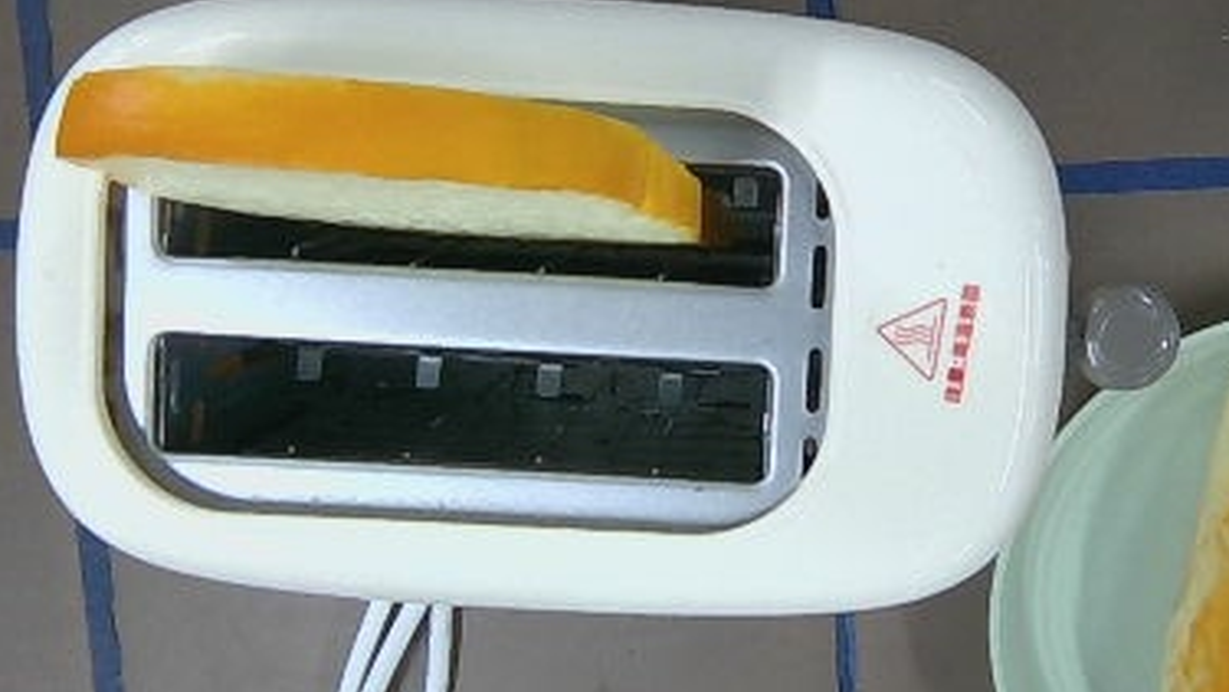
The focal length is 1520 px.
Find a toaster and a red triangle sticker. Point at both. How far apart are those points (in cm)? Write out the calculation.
Toaster: pixel (788, 418), depth ~ 32.2 cm
Red triangle sticker: pixel (912, 336), depth ~ 31.7 cm
Gap in the image plane ~ 3.1 cm
Depth gap = 32.2 - 31.7 = 0.5 cm
Distance = sqrt(gap in the image plane**2 + depth gap**2) = sqrt(3.1**2 + 0.5**2) = 3.1 cm
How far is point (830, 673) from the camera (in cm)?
50.3
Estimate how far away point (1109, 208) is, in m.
0.481
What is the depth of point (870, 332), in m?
0.317
